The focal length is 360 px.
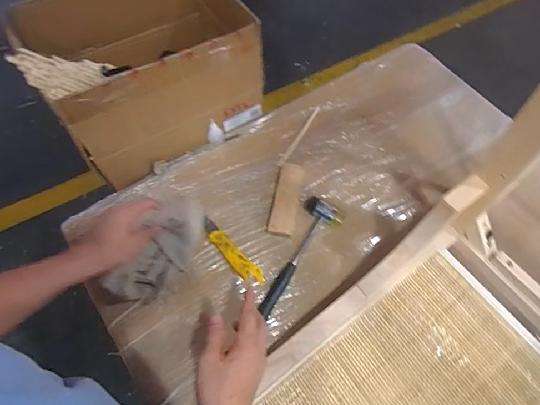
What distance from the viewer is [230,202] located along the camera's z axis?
76.7cm

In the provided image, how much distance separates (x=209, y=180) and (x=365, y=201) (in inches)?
13.44

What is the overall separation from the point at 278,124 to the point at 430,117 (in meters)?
0.375

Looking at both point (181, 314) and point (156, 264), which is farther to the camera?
point (181, 314)

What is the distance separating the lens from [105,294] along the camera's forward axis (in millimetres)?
687

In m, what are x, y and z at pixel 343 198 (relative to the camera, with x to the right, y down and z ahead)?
(0.160, -0.008, 0.769)

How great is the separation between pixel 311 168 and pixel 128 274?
43.4cm

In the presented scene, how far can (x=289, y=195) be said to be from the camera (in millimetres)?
760

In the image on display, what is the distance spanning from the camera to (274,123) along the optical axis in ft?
2.834

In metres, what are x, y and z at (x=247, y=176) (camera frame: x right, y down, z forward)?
(-0.049, -0.058, 0.794)

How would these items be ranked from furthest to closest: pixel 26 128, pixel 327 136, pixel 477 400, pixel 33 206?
pixel 26 128
pixel 33 206
pixel 327 136
pixel 477 400

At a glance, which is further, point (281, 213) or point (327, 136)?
point (327, 136)

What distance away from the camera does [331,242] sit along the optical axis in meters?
0.716

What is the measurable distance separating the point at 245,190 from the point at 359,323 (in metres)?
0.360

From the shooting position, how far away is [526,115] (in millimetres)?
418

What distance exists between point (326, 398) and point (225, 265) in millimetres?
294

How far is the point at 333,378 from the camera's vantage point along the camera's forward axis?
0.569 m

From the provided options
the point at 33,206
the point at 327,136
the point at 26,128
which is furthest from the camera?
the point at 26,128

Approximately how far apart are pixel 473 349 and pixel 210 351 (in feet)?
1.354

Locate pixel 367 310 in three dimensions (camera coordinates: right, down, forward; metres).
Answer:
(0.164, 0.183, 0.597)

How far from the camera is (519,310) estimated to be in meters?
0.602

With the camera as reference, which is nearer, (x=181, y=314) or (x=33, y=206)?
(x=181, y=314)

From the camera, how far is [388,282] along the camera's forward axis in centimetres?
60.4
